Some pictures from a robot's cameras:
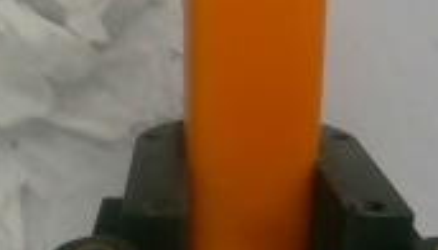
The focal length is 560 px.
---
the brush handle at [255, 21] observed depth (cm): 8.5
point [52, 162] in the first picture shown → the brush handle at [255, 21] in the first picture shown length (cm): 13.0
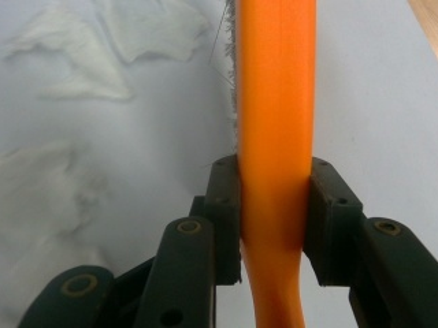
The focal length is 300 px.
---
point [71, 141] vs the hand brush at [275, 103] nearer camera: hand brush at [275, 103]
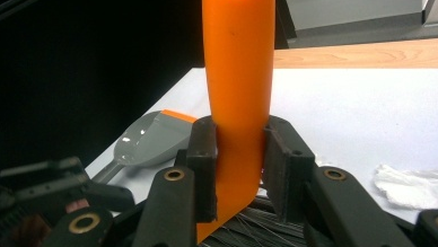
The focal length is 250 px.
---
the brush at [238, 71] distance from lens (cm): 8.4
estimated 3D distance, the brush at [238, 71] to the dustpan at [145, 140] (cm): 44.2
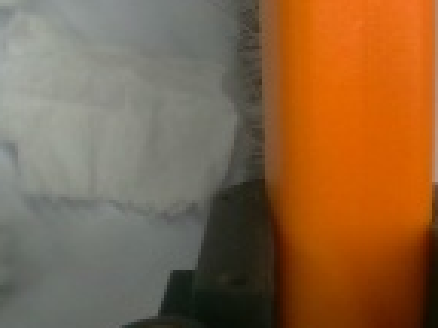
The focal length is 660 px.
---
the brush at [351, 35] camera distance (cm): 8.3
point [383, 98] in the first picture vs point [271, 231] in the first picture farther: point [383, 98] in the first picture
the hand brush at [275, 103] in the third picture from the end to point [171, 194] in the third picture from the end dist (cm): 9.8
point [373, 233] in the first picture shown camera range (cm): 7.6
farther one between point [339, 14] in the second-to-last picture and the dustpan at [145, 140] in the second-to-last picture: point [339, 14] in the second-to-last picture
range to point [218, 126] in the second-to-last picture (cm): 9.4
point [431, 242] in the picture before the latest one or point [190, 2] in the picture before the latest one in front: point [431, 242] in the picture before the latest one
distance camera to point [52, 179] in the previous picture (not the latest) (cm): 19.0
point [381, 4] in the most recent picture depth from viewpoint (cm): 8.3
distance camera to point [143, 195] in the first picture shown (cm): 8.0
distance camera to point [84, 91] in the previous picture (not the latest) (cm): 62.3
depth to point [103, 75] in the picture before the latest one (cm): 64.9
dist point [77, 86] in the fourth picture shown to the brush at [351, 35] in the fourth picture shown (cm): 8.9
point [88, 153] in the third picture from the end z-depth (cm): 15.8
